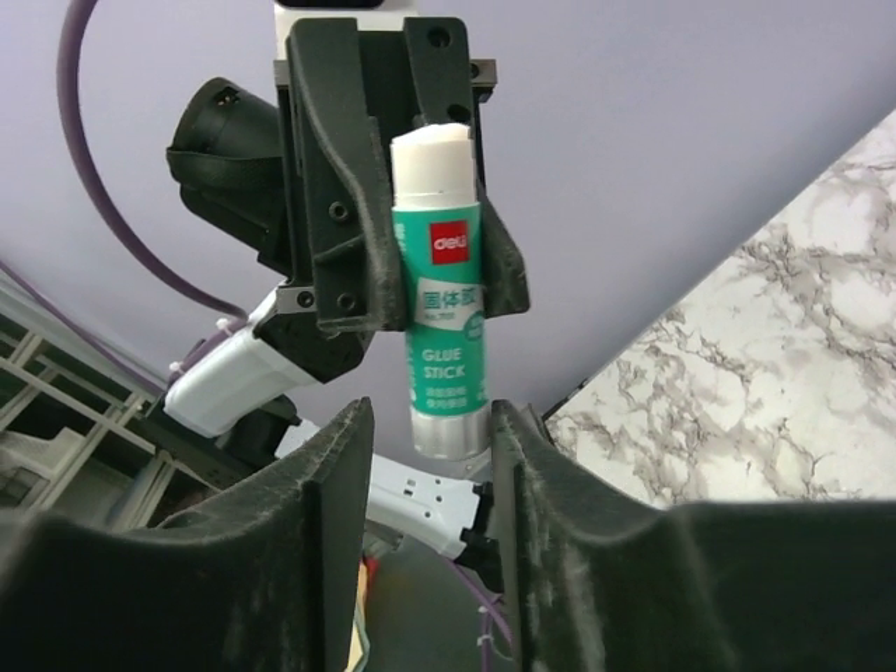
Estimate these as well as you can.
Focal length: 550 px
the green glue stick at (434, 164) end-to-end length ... 7.5 cm
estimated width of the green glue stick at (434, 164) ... 1.6 cm
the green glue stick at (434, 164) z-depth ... 11.2 cm
